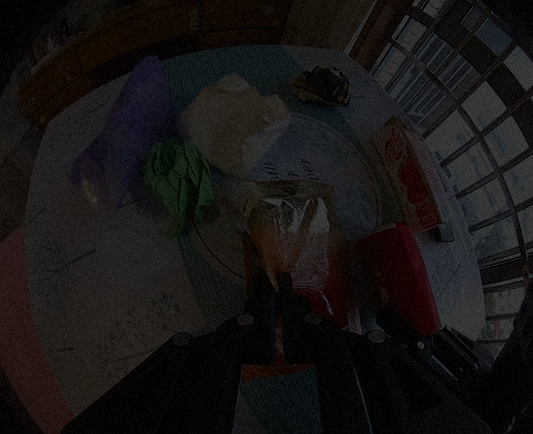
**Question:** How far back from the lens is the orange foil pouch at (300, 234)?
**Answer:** roughly 12.7cm

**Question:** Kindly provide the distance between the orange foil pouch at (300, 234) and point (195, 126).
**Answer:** roughly 11.3cm

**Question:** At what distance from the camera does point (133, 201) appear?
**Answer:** roughly 15.3cm

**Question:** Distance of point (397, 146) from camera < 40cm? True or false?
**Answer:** true

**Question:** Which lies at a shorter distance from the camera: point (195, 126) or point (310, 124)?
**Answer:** point (195, 126)

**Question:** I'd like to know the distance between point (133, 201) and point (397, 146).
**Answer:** roughly 27.8cm

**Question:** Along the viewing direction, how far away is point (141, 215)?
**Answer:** roughly 15.1cm

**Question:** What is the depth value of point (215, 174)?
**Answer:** roughly 16.7cm

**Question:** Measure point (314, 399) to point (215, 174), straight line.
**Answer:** roughly 21.9cm

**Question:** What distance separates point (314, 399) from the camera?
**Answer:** roughly 13.2cm

